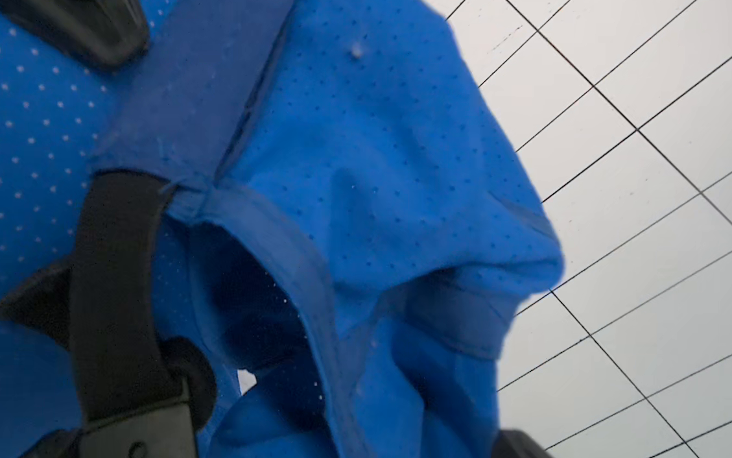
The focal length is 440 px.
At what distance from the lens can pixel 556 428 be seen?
1.848 feet

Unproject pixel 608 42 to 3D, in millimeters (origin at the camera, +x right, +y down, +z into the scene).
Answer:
(234, -175, 478)

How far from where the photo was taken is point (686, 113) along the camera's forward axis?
1.562 feet

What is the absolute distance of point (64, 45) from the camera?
74mm

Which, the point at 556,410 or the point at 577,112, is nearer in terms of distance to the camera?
the point at 577,112

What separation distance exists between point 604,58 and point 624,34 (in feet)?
0.081

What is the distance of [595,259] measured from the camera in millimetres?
521

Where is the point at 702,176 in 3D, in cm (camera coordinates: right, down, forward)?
(31.4, -5.0, 48.4)

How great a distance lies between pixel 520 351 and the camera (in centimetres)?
55.9

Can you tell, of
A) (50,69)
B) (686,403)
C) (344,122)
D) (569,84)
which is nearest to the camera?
(50,69)

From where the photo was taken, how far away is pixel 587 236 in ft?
1.703

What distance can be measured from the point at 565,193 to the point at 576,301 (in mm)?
113

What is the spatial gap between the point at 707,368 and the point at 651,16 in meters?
0.329

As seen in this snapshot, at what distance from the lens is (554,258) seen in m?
0.117

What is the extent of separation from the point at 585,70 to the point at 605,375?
306mm

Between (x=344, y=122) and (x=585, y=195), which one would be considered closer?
(x=344, y=122)

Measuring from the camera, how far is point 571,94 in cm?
49.5

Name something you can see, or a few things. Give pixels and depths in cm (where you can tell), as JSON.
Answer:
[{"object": "black adjuster strap", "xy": [112, 287]}, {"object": "blue perforated fabric baseball cap", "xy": [354, 119], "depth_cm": 10.0}]
